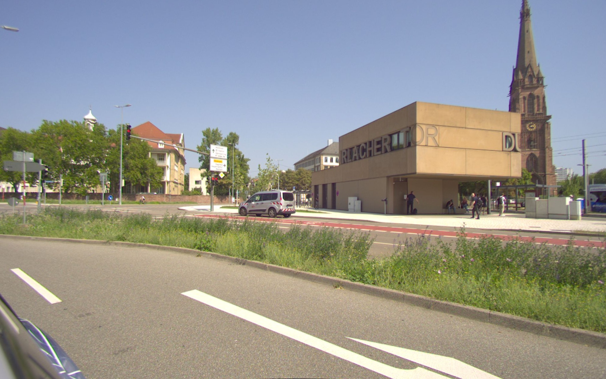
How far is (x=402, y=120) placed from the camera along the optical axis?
22.4 m

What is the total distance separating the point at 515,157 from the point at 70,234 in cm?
2700

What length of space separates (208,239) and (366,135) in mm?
21526

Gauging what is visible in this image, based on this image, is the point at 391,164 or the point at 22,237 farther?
the point at 391,164

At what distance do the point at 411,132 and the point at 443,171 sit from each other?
132 inches

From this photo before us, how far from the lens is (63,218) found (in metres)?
13.2

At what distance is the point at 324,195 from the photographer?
3800 cm

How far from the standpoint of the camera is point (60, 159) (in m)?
70.0

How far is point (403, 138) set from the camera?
2280 cm

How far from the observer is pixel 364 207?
1085 inches

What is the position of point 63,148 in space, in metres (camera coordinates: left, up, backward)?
(53.09, 8.67, -71.23)

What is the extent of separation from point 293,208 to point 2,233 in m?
14.6

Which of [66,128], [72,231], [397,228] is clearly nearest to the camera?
[72,231]

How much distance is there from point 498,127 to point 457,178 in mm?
4421

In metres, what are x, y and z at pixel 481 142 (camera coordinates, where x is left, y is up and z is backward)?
(-12.96, 3.13, -22.24)

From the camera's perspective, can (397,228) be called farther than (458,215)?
No

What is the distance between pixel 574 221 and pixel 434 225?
29.9ft

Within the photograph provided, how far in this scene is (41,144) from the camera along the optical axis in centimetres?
7050

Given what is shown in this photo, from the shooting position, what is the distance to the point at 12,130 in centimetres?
7773

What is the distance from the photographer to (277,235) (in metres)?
8.53

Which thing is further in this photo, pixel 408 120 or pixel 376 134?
pixel 376 134

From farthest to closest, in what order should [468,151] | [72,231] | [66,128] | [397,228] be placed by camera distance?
[66,128] → [468,151] → [397,228] → [72,231]

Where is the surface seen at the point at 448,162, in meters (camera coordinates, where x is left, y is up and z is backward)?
(-10.18, 1.73, -21.38)
